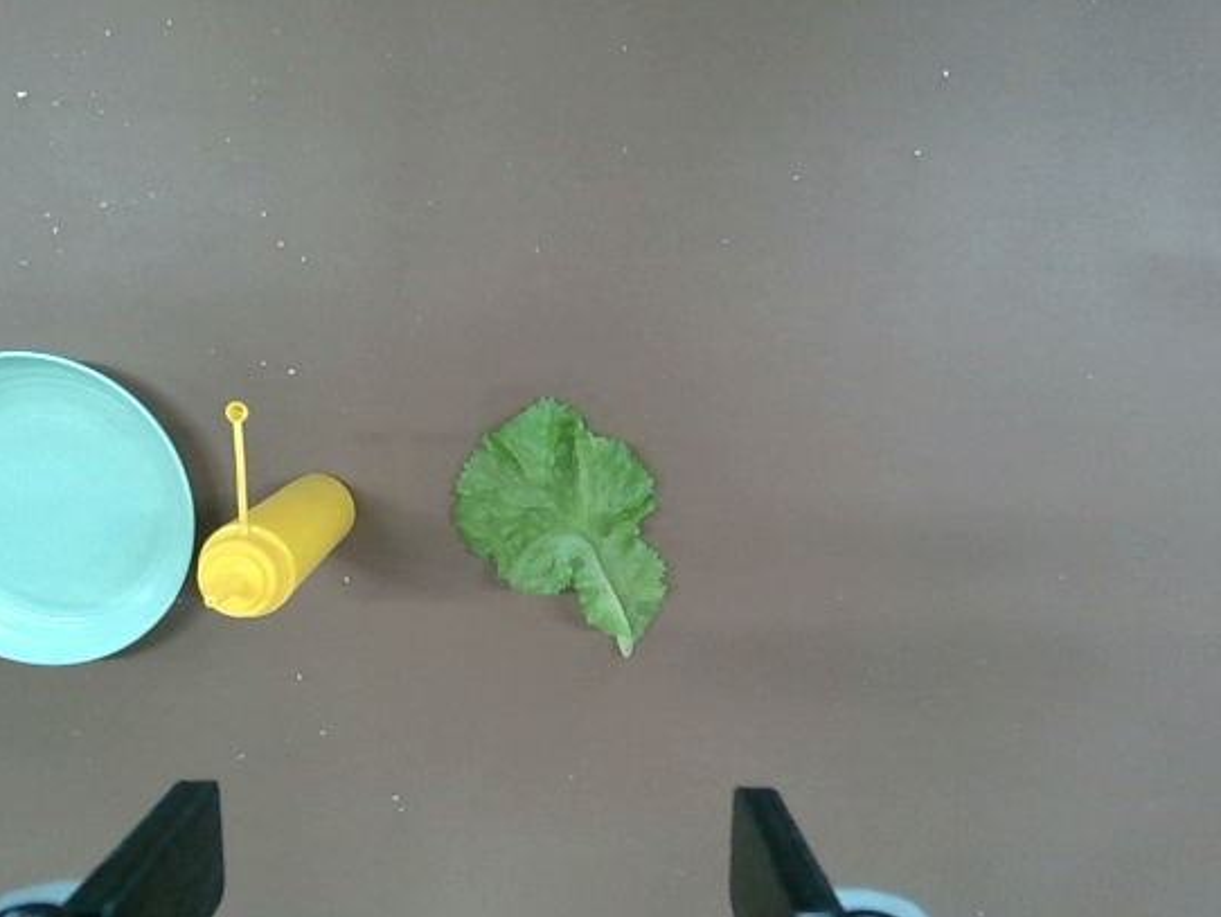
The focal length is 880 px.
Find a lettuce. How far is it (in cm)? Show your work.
Position in the image: (553, 496)
Opposite edges: (474, 454), (663, 576)
Span in the image = sqrt((663 - 474)**2 + (576 - 454)**2) = 225 px
True span ~ 14.4 cm
Distance = focal length * true span / span in the image = 880 * 14.4 / 225 = 56.3 cm
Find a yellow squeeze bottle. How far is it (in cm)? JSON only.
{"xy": [257, 559], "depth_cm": 41.2}
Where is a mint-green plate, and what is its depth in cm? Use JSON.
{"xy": [32, 487], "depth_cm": 55.3}
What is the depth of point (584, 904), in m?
0.611
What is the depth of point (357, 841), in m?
0.604
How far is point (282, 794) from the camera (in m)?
0.598
